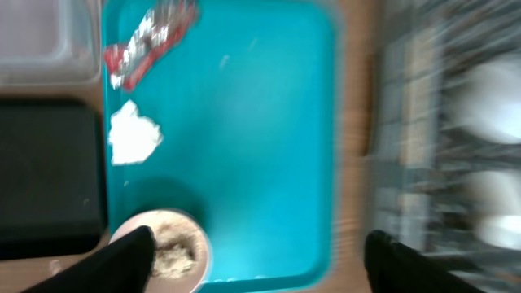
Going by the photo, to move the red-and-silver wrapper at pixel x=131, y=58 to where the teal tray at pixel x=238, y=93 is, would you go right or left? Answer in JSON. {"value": "right"}
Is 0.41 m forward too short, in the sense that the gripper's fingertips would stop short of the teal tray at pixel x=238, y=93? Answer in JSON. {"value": false}
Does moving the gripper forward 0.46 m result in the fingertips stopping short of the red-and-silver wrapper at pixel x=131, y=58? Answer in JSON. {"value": false}
